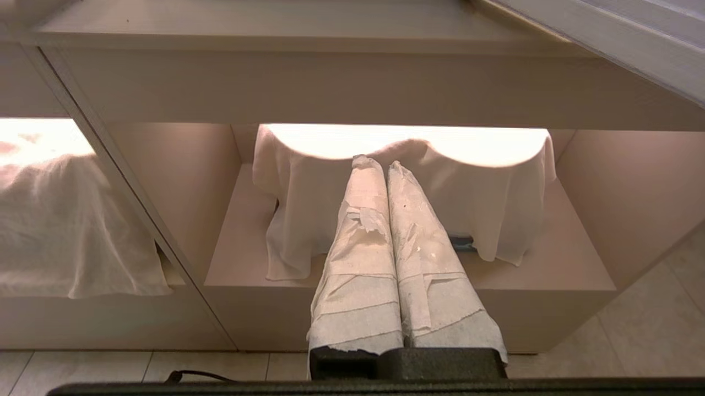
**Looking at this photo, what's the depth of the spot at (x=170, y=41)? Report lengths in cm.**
32.2 centimeters

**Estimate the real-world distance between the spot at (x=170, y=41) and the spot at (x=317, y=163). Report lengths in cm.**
30.5 centimeters

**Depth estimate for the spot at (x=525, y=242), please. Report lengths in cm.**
71.3 centimeters

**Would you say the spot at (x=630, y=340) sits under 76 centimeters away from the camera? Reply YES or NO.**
NO

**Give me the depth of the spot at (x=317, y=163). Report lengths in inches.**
23.4 inches

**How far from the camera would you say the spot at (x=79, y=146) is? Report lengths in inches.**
24.6 inches

